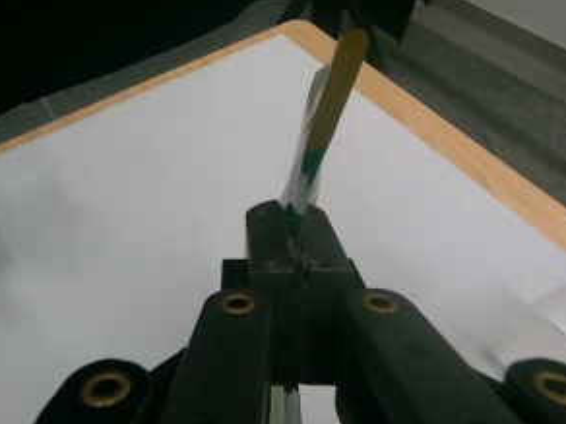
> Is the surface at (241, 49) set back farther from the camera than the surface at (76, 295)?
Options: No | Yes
Yes
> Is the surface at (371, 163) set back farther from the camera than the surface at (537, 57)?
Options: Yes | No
No
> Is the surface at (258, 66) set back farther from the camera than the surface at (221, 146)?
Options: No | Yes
Yes
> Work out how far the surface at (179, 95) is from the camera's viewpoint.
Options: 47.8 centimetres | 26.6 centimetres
47.8 centimetres
